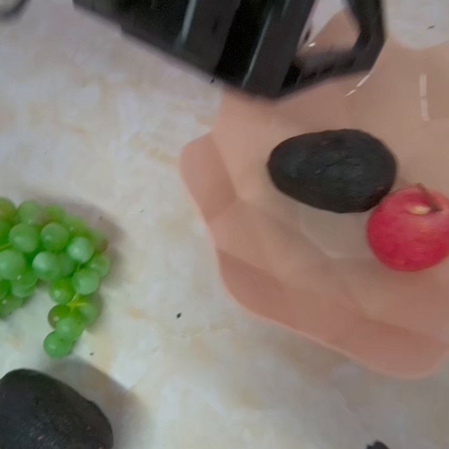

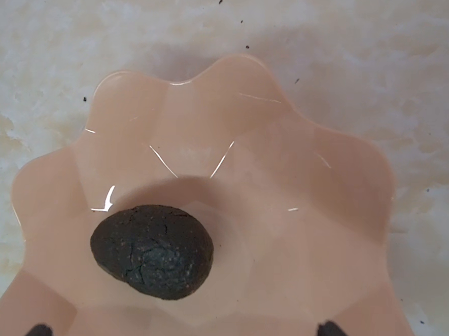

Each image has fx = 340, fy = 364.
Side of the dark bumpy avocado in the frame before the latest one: right.
